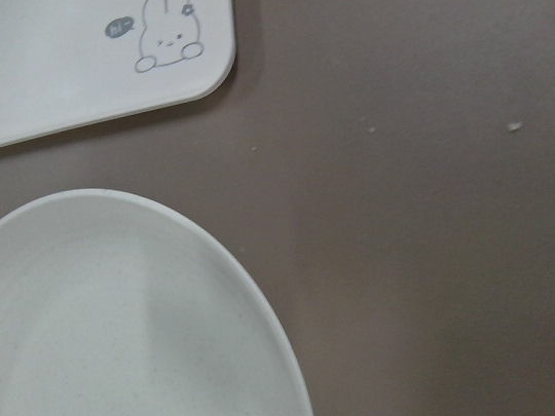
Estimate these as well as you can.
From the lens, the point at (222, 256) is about 185 millimeters away.
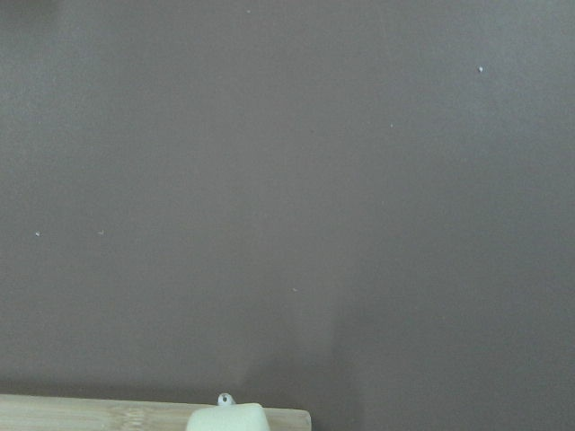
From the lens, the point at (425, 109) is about 261 millimeters away.
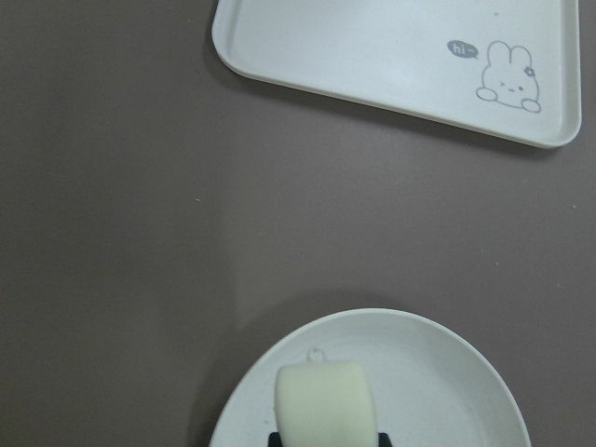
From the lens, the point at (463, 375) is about 281 millimeters away.
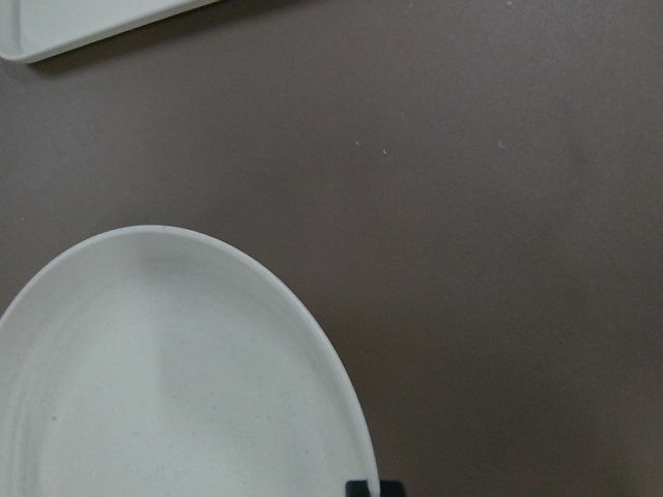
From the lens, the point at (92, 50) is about 294 millimeters away.
